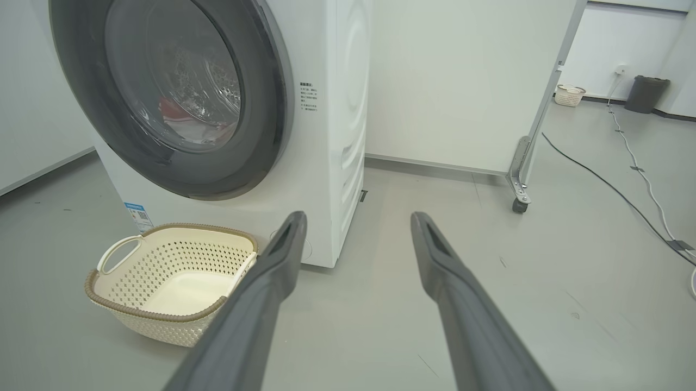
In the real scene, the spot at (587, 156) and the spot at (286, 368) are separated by 61.8 in, point to point.
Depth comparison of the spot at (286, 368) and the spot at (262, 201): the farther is the spot at (262, 201).
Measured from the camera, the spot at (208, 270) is 24.3 in away.
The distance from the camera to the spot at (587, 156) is 49.4 in.
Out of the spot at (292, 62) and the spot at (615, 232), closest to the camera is the spot at (292, 62).
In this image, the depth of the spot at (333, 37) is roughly 15.2 in.
